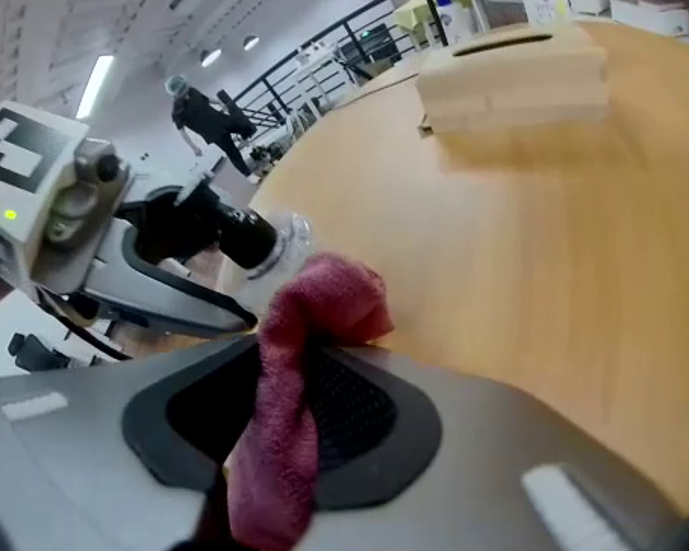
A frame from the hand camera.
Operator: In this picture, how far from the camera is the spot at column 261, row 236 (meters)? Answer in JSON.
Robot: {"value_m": 0.12}
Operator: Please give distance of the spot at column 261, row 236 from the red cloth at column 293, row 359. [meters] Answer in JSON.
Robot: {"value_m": 0.07}
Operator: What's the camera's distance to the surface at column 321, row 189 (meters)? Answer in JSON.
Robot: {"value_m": 0.34}
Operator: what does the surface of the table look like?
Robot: it has a light wood grain with a smooth, slightly shiny finish.
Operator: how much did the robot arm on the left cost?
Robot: i can't tell its price from the photo.
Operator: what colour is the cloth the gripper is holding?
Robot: pinkish red
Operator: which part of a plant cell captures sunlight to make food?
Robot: the chloroplast
